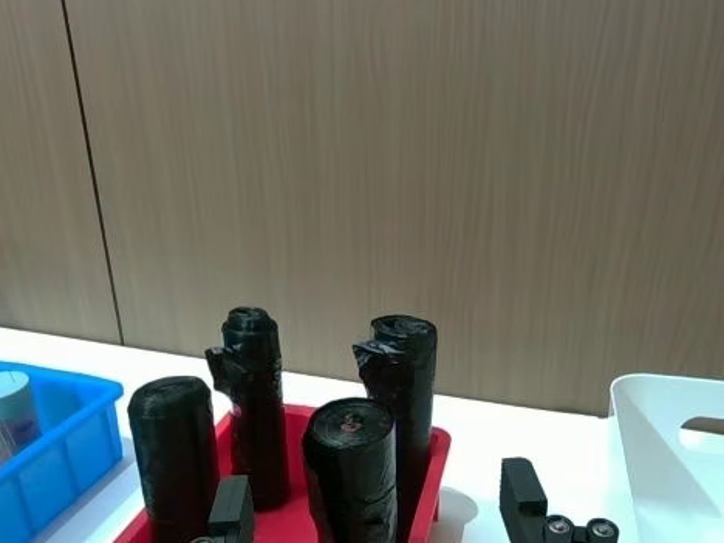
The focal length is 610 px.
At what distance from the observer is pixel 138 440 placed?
0.323 meters

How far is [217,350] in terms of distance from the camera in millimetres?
432

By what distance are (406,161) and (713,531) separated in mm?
394

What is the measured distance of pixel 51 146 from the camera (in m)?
0.695

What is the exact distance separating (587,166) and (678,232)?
97 mm

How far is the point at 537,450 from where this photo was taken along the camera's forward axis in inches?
21.59

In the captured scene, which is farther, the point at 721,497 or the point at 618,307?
the point at 618,307

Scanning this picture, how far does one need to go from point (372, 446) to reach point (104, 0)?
0.555m

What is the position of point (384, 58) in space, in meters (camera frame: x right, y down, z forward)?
(0.020, -0.192, 0.555)

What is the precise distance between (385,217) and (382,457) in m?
0.342

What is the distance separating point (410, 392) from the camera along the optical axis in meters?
0.401

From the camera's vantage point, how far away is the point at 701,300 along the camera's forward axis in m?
0.533

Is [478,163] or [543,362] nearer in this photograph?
[478,163]

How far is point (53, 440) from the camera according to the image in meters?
0.449

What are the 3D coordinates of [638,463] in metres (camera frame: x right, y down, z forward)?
(0.209, 0.146, 0.453)

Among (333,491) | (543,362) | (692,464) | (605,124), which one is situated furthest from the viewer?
(543,362)

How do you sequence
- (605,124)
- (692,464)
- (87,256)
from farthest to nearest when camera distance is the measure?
(87,256)
(605,124)
(692,464)

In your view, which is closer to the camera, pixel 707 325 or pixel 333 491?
pixel 333 491

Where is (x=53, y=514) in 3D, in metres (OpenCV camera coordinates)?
(-0.238, 0.188, 0.460)

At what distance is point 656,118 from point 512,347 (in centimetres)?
24.3

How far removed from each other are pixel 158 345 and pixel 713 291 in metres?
0.600

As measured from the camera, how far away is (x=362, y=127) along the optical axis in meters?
0.581

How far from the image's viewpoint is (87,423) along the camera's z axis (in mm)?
487
